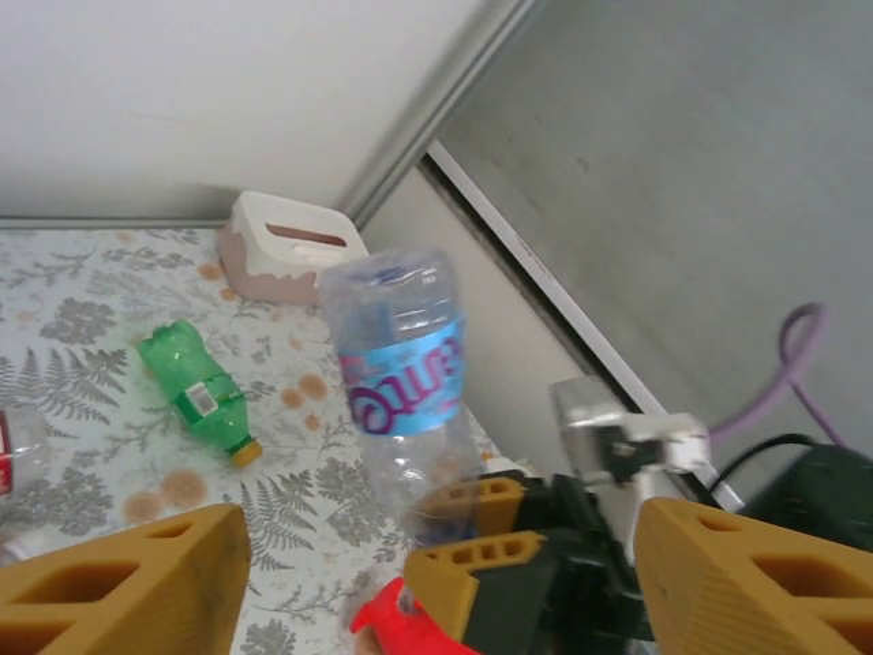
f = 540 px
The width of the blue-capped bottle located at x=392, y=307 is 46 mm.
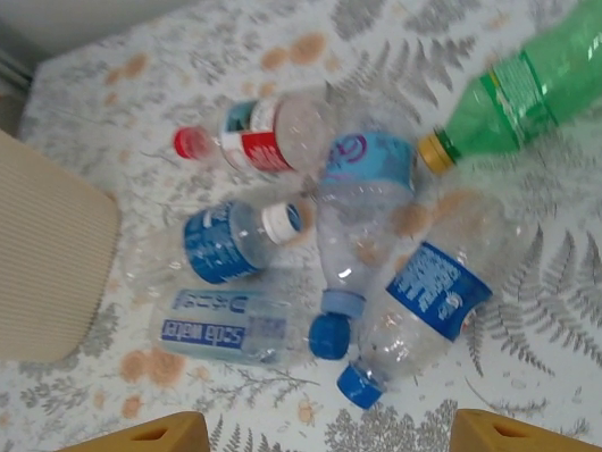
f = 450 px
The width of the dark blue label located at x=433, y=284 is 49 mm.
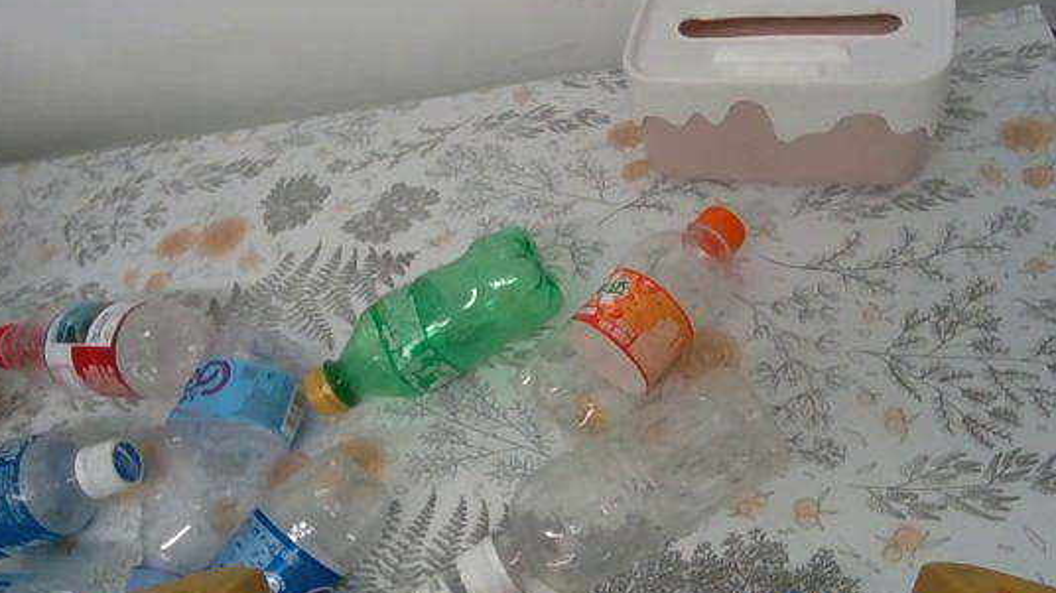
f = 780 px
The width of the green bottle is 59 mm.
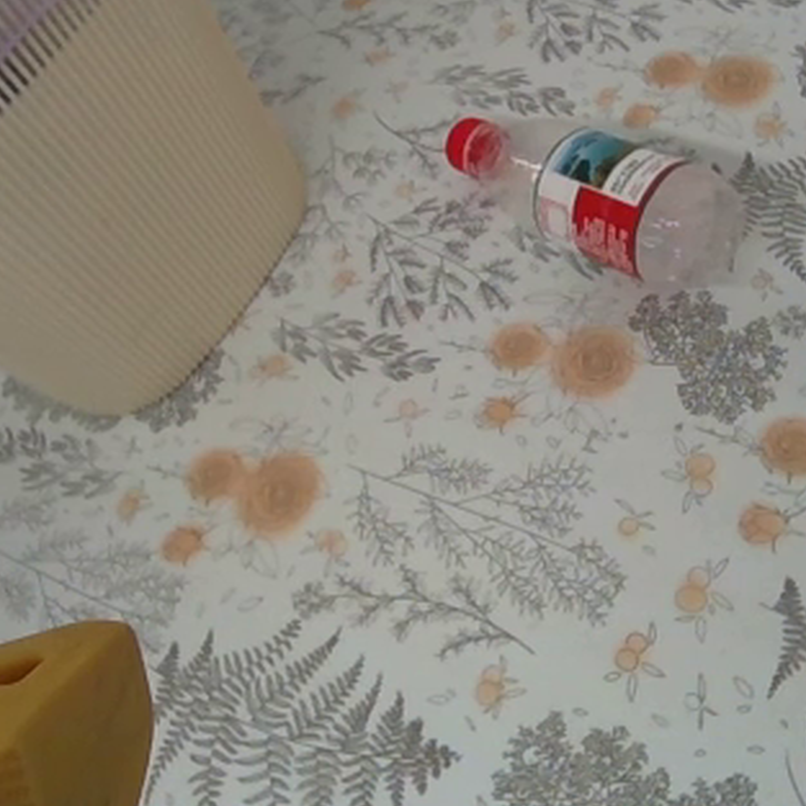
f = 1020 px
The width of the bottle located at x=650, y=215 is 56 mm.
